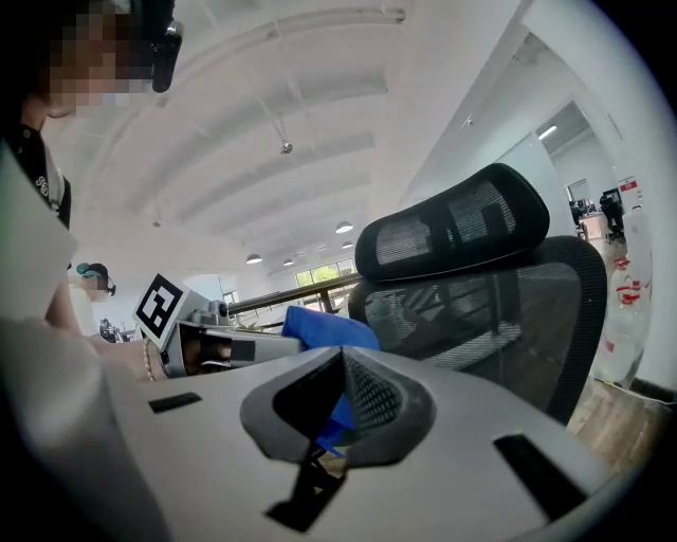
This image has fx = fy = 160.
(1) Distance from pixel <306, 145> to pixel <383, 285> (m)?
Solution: About 3.57 m.
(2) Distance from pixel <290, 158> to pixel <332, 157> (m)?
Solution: About 0.96 m.
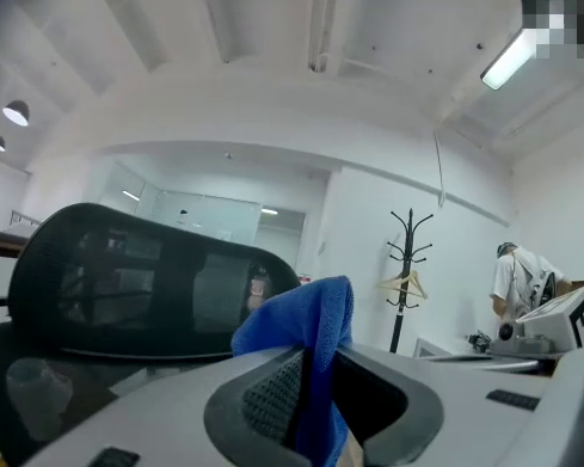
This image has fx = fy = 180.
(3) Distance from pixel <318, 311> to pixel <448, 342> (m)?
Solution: About 1.78 m.
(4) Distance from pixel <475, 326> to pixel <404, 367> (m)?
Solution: About 2.27 m.
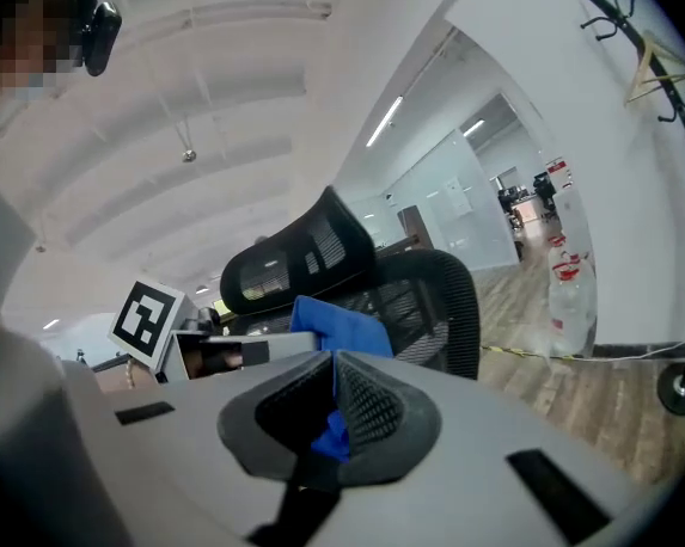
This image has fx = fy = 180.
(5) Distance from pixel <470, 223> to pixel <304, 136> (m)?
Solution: About 3.26 m.
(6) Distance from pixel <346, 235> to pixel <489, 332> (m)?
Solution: About 1.81 m.
